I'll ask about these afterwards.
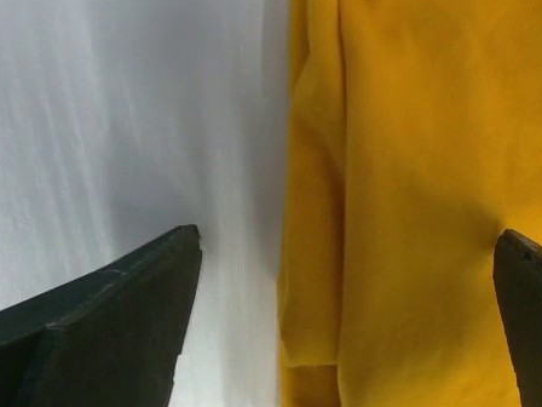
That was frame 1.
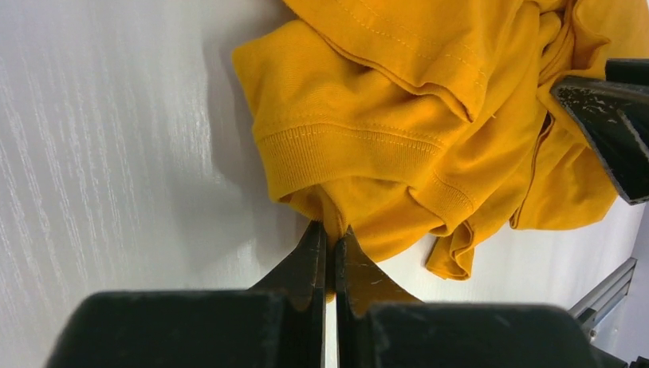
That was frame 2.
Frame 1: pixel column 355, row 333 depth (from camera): 5.5 in
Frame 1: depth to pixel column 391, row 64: 5.2 in
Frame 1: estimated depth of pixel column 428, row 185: 5.5 in
